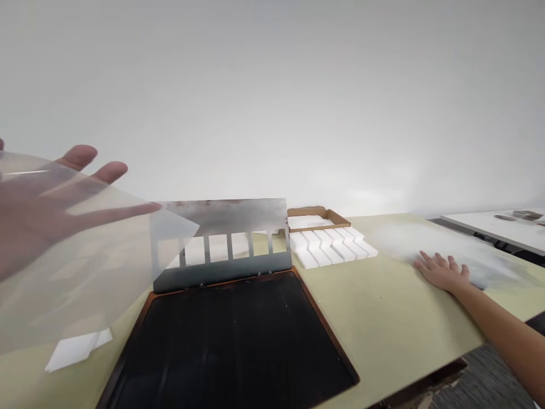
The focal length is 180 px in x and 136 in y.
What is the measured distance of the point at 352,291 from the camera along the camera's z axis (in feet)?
1.307

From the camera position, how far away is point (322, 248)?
0.543 m

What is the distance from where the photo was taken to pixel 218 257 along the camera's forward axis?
1.396 feet

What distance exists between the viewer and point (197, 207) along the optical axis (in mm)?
422

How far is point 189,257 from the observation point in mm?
414

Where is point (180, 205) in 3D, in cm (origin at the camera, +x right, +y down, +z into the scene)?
(-18.7, 0.2, 41.1)

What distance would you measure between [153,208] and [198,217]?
20.9 cm

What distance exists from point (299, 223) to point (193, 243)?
36.8 cm

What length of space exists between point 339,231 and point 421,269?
0.878 ft

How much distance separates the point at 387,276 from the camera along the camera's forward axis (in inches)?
17.31

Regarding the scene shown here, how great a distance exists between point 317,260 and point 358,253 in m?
0.134

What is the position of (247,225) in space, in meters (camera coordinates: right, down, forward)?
(-0.056, 0.066, 0.440)

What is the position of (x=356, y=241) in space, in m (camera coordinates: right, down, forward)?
(0.282, 0.166, 0.564)

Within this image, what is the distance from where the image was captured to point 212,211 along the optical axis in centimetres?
42.8

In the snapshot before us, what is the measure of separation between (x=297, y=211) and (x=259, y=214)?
1.059ft

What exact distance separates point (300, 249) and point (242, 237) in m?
0.179

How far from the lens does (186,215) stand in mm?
418

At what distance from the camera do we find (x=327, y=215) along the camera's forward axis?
2.562 feet
